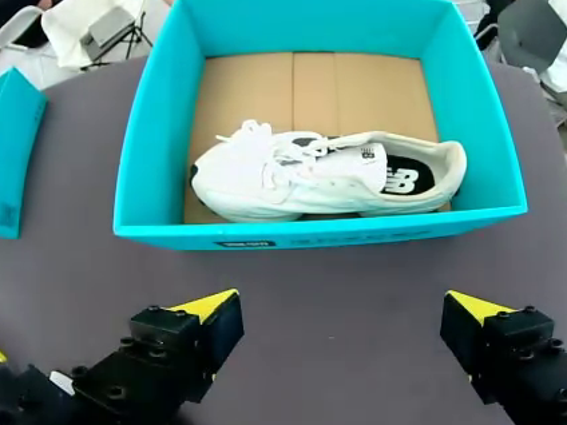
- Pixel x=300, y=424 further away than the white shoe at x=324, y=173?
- Yes
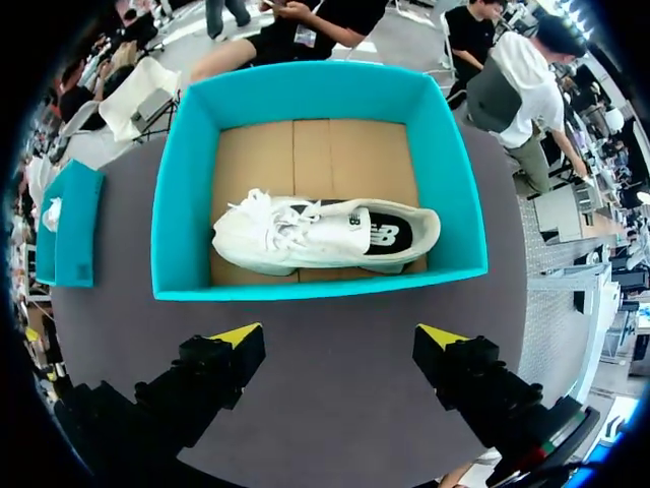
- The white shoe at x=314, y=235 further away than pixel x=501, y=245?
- No
